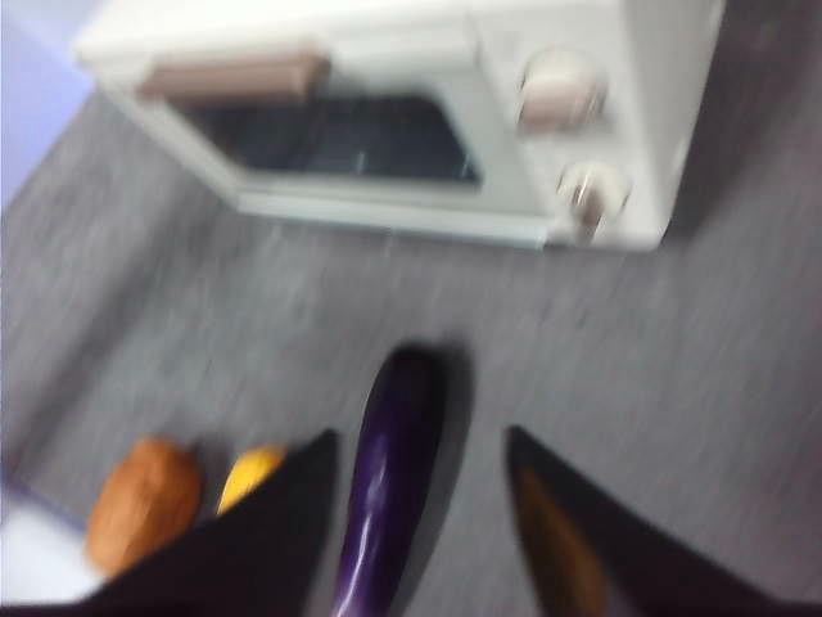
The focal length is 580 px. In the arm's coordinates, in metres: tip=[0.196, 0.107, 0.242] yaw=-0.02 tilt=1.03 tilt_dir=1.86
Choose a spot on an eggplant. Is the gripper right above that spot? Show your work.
Eggplant: pixel (387, 496)
Where the gripper would land: (617, 590)
Gap right in the image ≈ -0.108 m
Gap up in the image ≈ 0.045 m
Image right, in the arm's axes = (cos(yaw), sin(yaw)) = (cos(-0.02), sin(-0.02)) = (1.000, -0.020)
Image up, in the arm's axes = (-sin(yaw), cos(yaw)) = (0.020, 1.000)
Move = gap right × image right + gap up × image up = -0.108 × (1.000, -0.020) + 0.045 × (0.020, 1.000) = (-0.107, 0.047) m
Goal = tip + move = (0.196, 0.107) + (-0.107, 0.047) = (0.089, 0.154) m
Length of the move = √((-0.107)² + 0.047²) = 0.117 m
Lined up (within 0.02 m)? 0.117 ≥ 0.02, so no
